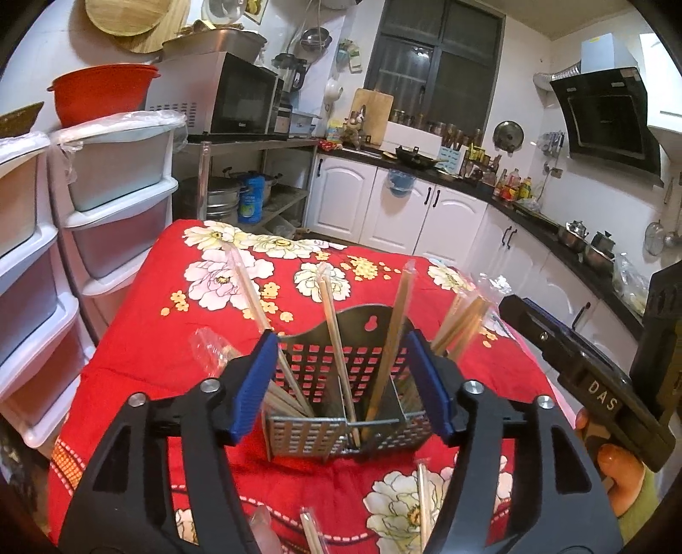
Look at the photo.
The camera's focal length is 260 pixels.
Q: In terms of distance from the camera, by what margin does the spot at pixel (252, 199) exceed the spot at pixel (256, 437)? I need it in cm. Round it.
A: 77 centimetres
Q: Please tell me whether the red floral cloth @ (149, 341) or the grey perforated metal utensil holder @ (307, 439) is farther from the camera.
A: the red floral cloth
Q: Distance between the spot at pixel (213, 139) and the spot at pixel (252, 199) please
I need it in cm. Round it.
A: 39 centimetres
Q: Of the two, the spot at pixel (213, 139) and the spot at pixel (215, 234), which is closest to the camera?
A: the spot at pixel (215, 234)
Q: Tell me how far into the scene the spot at pixel (476, 80) sits, measured from the camera. I need it in cm. Round it.
A: 167 centimetres
Q: How far off is the spot at pixel (217, 227) from whoever took this picture? I need it in cm. Round it.
A: 57 centimetres
Q: depth of the spot at pixel (533, 334)
I need it in cm. Round it.
A: 14 centimetres
